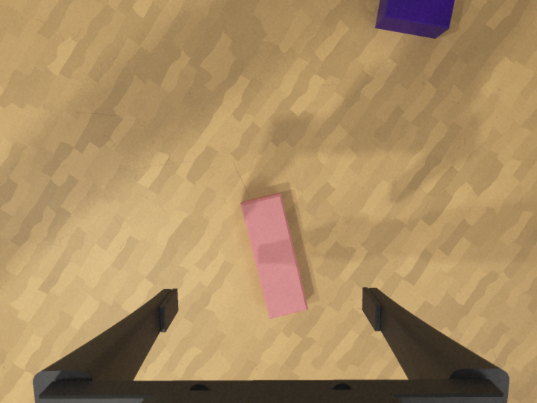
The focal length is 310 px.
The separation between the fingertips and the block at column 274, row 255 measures 0.060 m.
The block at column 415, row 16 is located 0.187 m from the end effector's fingertips.
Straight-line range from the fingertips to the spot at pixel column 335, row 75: 0.151 m.
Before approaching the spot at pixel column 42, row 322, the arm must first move 0.162 m to the left and 0.049 m down.
